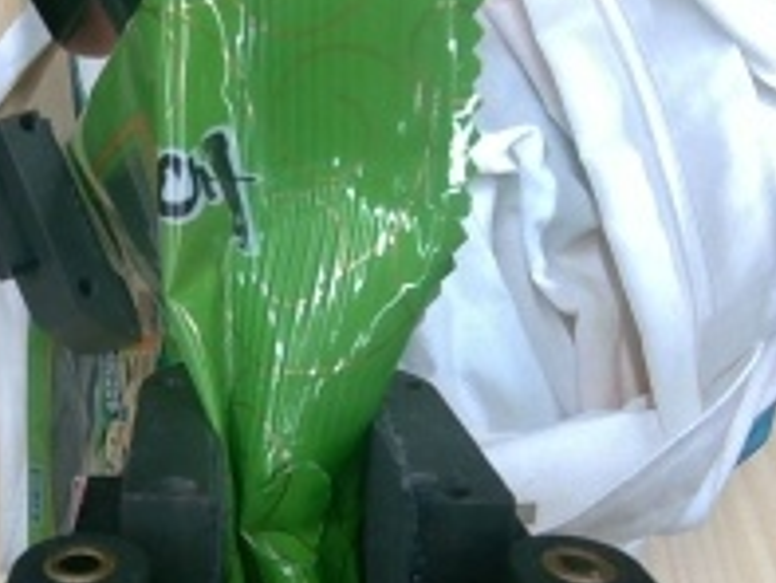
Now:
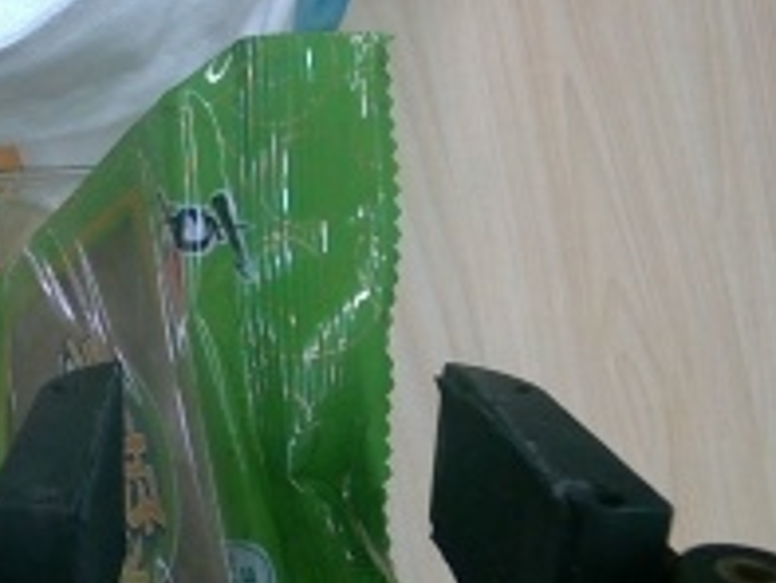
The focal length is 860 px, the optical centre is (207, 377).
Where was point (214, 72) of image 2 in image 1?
moved
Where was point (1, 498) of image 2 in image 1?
on the gripper
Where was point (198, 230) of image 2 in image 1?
moved
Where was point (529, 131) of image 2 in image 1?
out of view
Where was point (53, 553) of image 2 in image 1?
on the gripper
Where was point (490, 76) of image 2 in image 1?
out of view
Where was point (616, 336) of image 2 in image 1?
out of view
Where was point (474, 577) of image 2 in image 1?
on the gripper
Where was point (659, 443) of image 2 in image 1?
out of view
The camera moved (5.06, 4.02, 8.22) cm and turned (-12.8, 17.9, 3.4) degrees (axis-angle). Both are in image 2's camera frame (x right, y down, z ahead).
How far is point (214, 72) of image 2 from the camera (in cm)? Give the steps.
In image 1: it moved, so can't triangulate
Depth ~ 11.6 cm
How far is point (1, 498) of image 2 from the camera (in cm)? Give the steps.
In image 1: it moves with the camera, so can't triangulate
Depth ~ 7.3 cm
